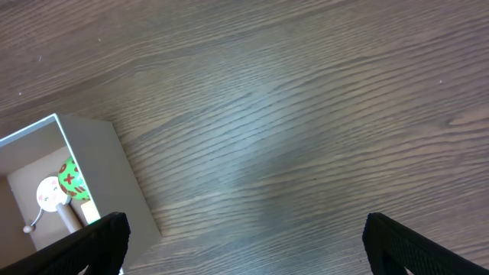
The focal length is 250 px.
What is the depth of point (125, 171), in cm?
34.2
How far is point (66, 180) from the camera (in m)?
0.299
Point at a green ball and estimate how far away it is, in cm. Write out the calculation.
Pixel: (72, 183)
Edges: (62, 164), (79, 199)
Apparent span = sqrt((79 - 62)^2 + (199 - 164)^2) = 39 px
Physical span ≈ 4.8 cm
Depth = focal length * physical span / apparent span = 250 * 4.8 / 39 = 30.8 cm
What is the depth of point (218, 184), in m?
0.352
